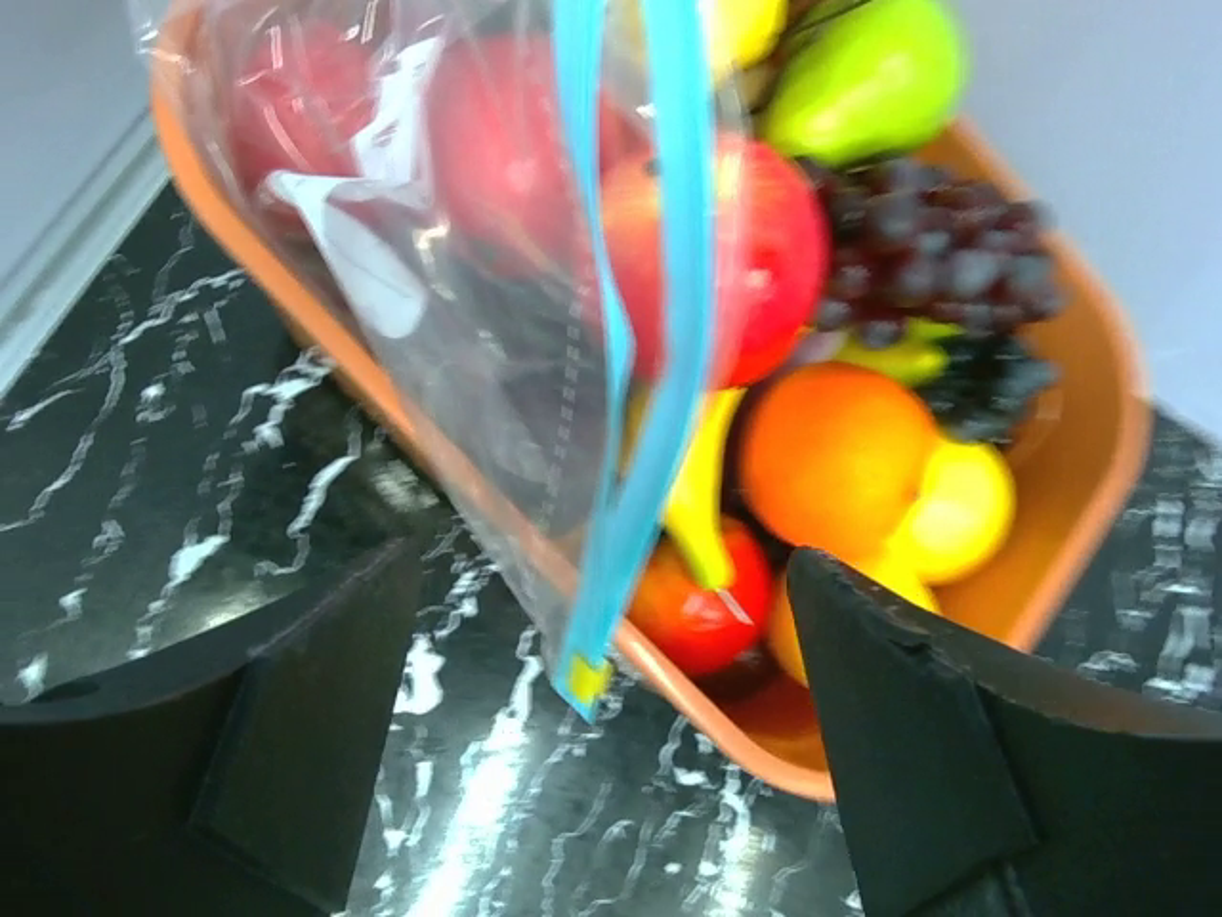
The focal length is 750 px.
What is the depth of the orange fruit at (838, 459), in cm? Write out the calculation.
True span: about 7.0 cm
Endpoints: (743, 425), (919, 488)
Apparent span = sqrt((919 - 743)^2 + (488 - 425)^2) = 187 px
Distance = focal length * true span / apparent span = 750 * 7.0 / 187 = 28.1 cm
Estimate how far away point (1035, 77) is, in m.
0.39
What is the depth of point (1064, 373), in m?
0.36
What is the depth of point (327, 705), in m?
0.10
